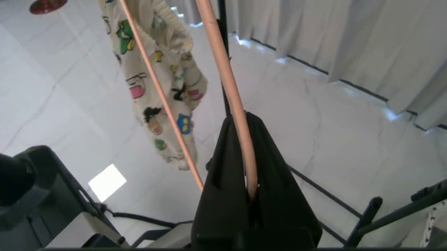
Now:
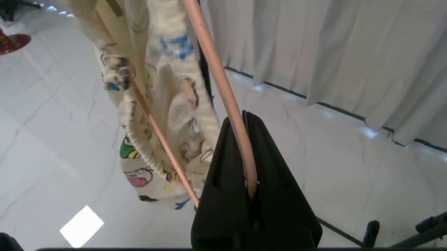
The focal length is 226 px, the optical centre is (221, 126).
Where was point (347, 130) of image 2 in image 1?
[366, 109]
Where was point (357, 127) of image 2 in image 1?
[378, 108]
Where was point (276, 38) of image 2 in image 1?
[304, 9]
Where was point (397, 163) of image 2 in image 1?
[413, 147]
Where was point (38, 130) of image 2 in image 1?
[72, 86]
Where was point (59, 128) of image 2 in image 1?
[89, 86]
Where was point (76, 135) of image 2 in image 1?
[104, 93]
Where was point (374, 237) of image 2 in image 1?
[374, 211]
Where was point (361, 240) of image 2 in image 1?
[361, 213]
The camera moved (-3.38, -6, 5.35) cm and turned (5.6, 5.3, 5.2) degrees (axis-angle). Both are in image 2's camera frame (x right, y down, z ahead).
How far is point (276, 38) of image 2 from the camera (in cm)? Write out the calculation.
Same point in image 1: (304, 9)
Lens distortion: small
With the camera's turn undone = (304, 9) rotated by (-5.6, -5.3, -5.2) degrees = (269, 33)
Shift in x = 269 - 276 = -7 px, too small to triangulate
Depth by eye ≈ 140.8 cm
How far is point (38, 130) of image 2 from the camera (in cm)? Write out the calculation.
Same point in image 1: (72, 86)
Lens distortion: small
With the camera's turn undone = (72, 86) rotated by (-5.6, -5.3, -5.2) degrees = (39, 122)
Shift in y = 122 - 130 = -8 px, too small to triangulate
Depth by eye ≈ 158.6 cm
